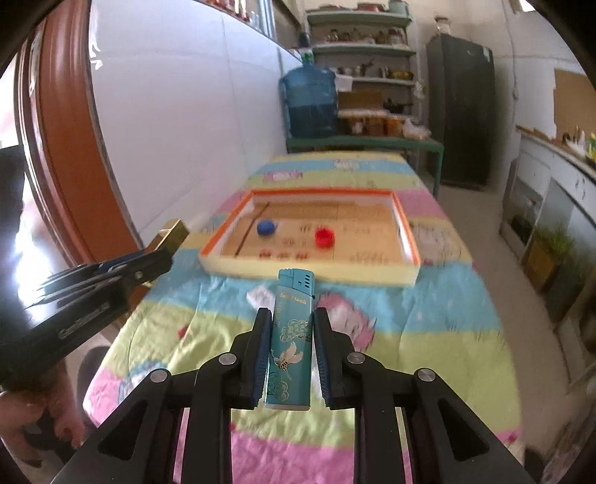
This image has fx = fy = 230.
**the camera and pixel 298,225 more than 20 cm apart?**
Yes

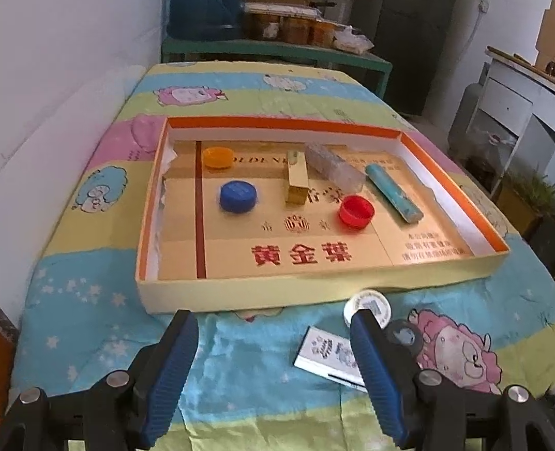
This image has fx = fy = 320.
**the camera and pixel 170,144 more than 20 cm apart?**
Yes

